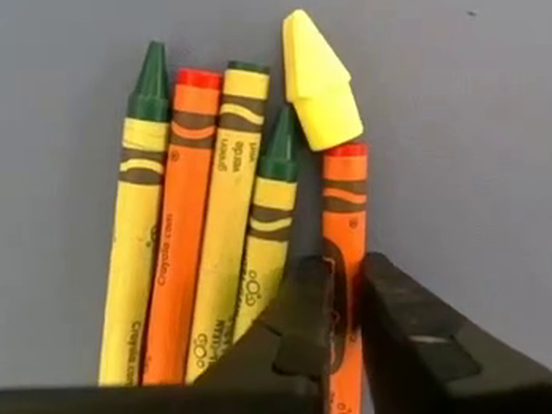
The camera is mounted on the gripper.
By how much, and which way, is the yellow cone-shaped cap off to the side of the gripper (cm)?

left 0.6cm

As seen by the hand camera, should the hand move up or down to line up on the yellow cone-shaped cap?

up

